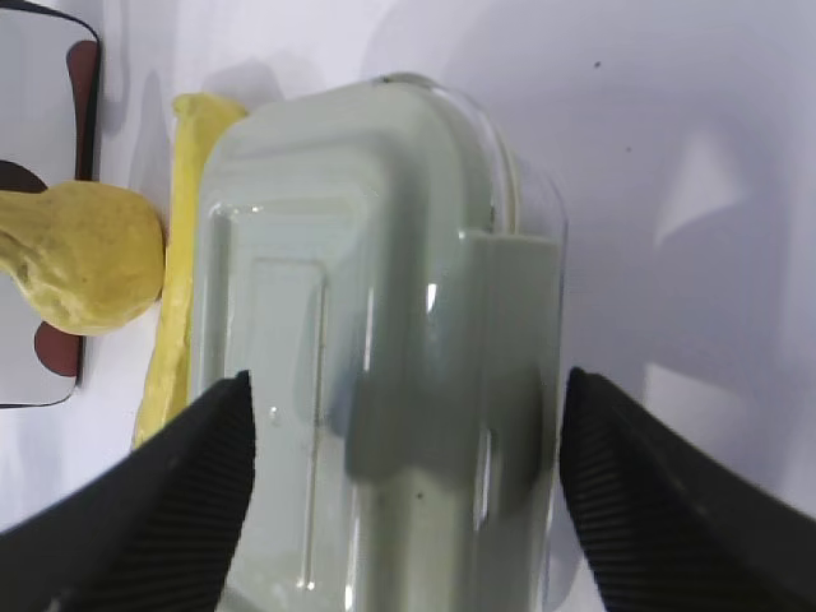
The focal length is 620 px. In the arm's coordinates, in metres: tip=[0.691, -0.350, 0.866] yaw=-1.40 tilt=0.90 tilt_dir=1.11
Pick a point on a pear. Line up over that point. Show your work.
Pear: at (80, 242)
Spot straight below the gripper: (404, 413)
Offset right in the picture ≈ -0.216 m
Offset up in the picture ≈ 0.053 m
Picture right, in the arm's axes = (cos(yaw), sin(yaw)) = (cos(-1.40), sin(-1.40)) = (0.170, -0.985)
Picture up, in the arm's axes = (-sin(yaw), cos(yaw)) = (0.985, 0.170)
Move = offset right × picture right + offset up × picture up = -0.216 × (0.170, -0.985) + 0.053 × (0.985, 0.170) = (0.015, 0.222) m
New position = tip + move = (0.691, -0.350) + (0.015, 0.222) = (0.706, -0.128) m
Distance to move = √(0.015² + 0.222²) = 0.223 m
Lined up before the move (within 0.02 m)? 0.223 ≥ 0.02, so no
